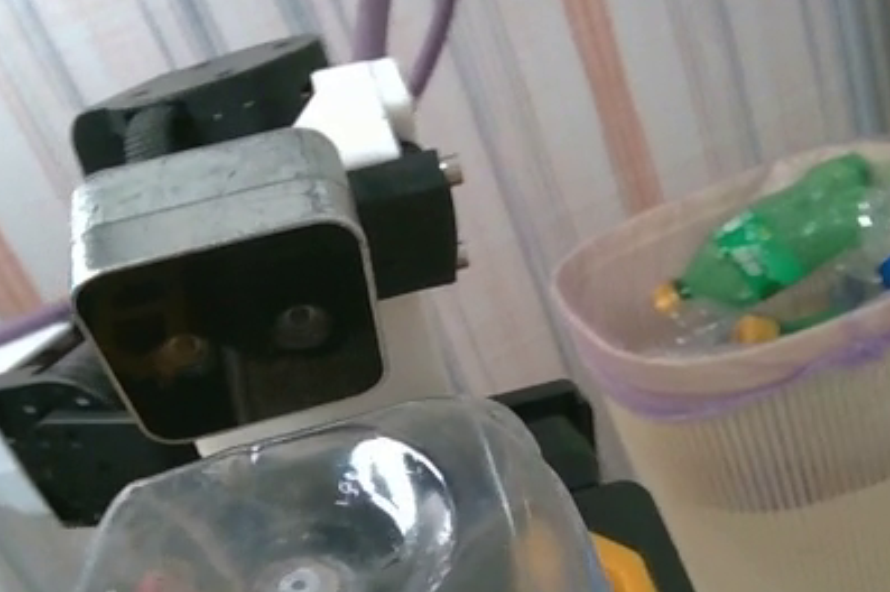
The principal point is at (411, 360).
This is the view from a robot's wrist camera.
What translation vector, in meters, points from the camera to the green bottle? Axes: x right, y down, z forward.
(0.255, -0.086, 0.578)
